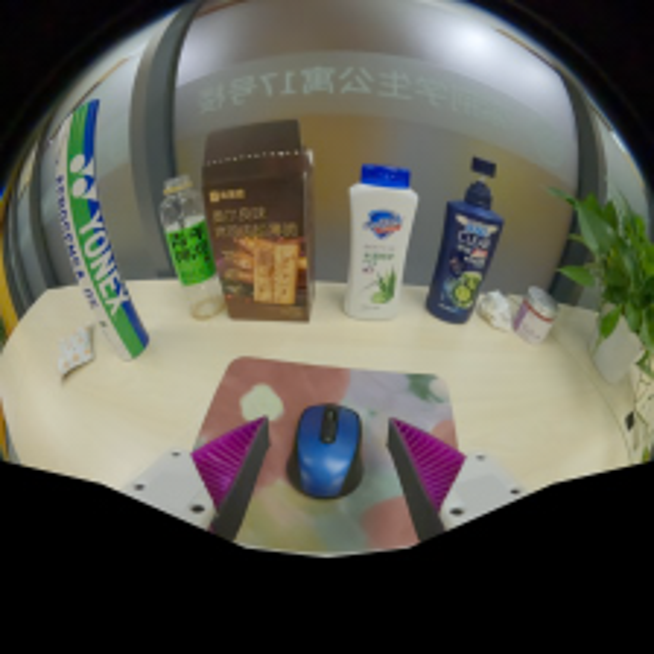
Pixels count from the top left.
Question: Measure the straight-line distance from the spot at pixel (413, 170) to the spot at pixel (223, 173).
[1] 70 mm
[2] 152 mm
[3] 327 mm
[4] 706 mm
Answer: 3

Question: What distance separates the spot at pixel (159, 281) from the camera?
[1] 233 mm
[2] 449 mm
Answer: 2

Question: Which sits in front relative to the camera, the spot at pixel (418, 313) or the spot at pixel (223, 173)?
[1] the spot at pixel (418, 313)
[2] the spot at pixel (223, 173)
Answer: 2

